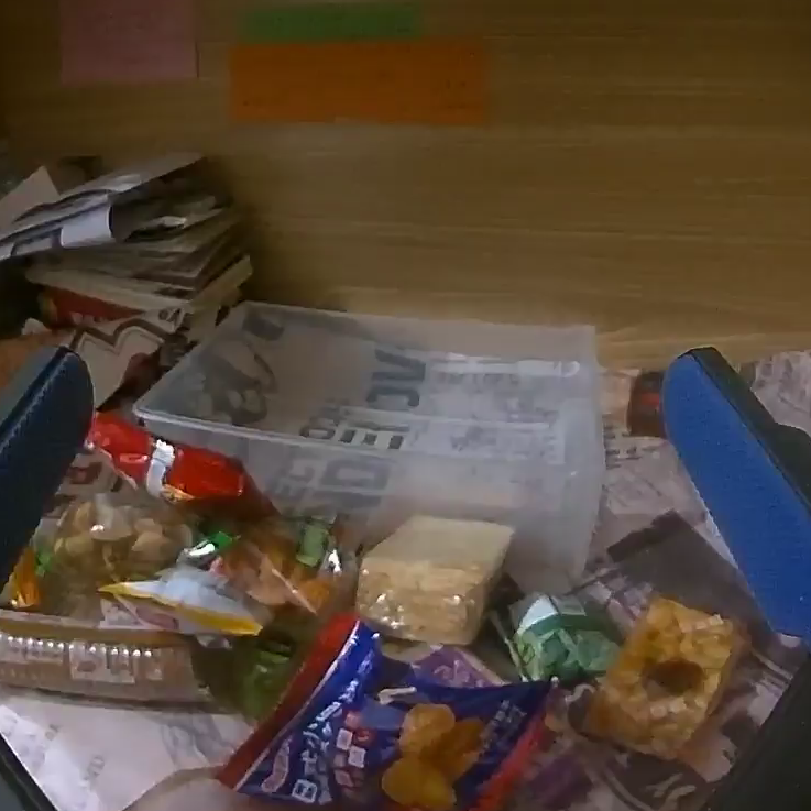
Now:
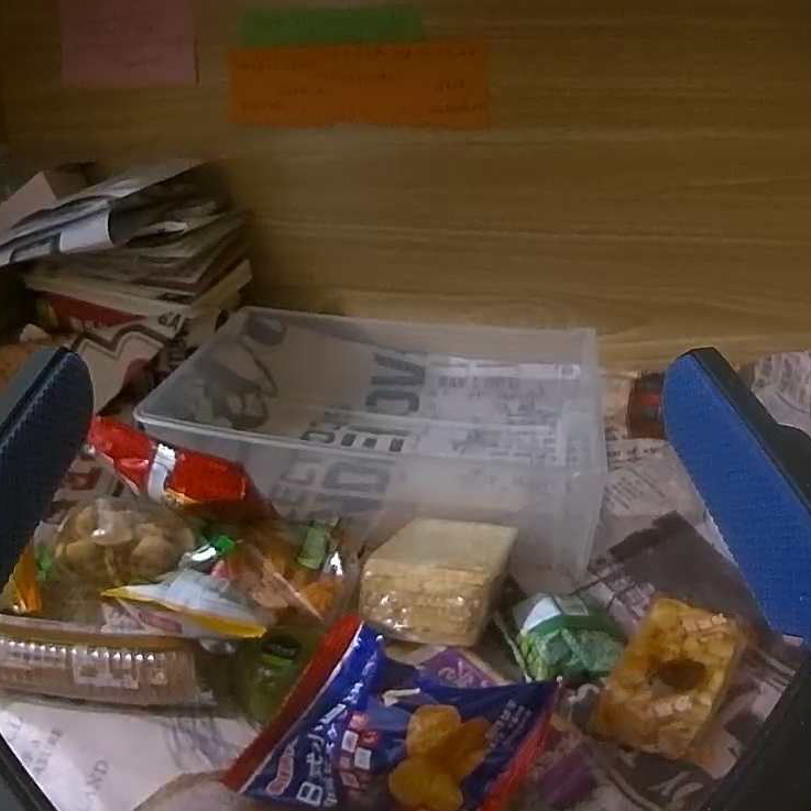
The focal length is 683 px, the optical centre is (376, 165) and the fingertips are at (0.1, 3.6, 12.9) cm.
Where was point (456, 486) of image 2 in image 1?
[454, 484]
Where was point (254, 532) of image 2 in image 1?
[252, 528]
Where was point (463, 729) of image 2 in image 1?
[457, 729]
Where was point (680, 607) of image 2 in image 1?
[676, 608]
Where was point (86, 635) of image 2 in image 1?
[84, 630]
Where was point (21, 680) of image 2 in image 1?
[19, 675]
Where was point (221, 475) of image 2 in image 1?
[219, 472]
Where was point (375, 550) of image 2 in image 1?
[373, 548]
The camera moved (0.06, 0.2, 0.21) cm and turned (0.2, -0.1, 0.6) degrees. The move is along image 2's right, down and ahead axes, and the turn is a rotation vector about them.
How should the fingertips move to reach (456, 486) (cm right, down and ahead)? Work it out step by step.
In image 1: (454, 484)
Lens distortion: too large to triangulate
Estimated depth ≈ 30.5 cm
Right of the camera ≈ 3.9 cm
Down from the camera ≈ 15.7 cm
Offset = (right, down, depth) − fingertips = (3.9, 15.7, 30.5) − (0.1, 3.6, 12.9) = (3.8, 12.1, 17.6) cm
Between the fingers? no
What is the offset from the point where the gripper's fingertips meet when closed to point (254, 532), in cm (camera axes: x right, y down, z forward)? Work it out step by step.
In image 1: (252, 528)
Lens distortion: too large to triangulate
Estimated depth ≈ 29.9 cm
Right of the camera ≈ -6.0 cm
Down from the camera ≈ 18.1 cm
Offset = (right, down, depth) − fingertips = (-6.0, 18.1, 29.9) − (0.1, 3.6, 12.9) = (-6.1, 14.5, 17.0) cm
Between the fingers? no
